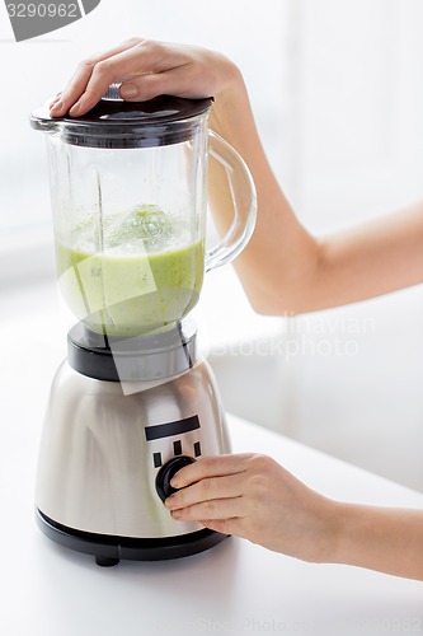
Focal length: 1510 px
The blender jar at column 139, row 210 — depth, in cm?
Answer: approx. 129.4 centimeters
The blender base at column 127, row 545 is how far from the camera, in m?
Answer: approx. 1.319 meters
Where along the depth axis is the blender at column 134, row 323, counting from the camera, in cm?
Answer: approx. 130.1 centimeters
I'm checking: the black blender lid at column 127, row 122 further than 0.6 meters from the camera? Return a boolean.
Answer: true
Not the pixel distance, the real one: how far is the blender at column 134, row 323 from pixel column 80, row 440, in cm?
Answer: approx. 11.1 centimeters
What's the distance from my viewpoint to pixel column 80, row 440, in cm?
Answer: approx. 130.5 centimeters
